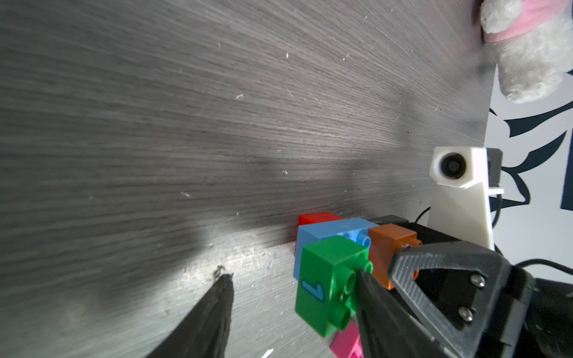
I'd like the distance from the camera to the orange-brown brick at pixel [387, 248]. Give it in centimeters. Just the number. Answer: 12.3
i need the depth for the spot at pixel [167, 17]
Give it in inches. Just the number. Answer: 3.4
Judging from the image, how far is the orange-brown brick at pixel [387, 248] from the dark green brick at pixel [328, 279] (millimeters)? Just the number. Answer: 60
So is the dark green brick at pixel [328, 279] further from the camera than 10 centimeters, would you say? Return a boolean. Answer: false
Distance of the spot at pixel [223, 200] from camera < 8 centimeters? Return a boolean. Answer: false
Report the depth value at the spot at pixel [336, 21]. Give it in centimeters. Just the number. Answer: 14.4
